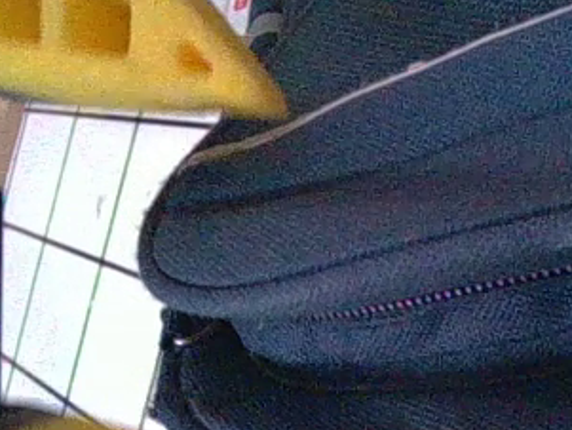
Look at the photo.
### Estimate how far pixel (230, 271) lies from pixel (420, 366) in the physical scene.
~1.4 inches

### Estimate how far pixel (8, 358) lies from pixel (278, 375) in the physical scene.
~21.6 inches

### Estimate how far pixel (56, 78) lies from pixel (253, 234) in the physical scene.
~1.5 inches

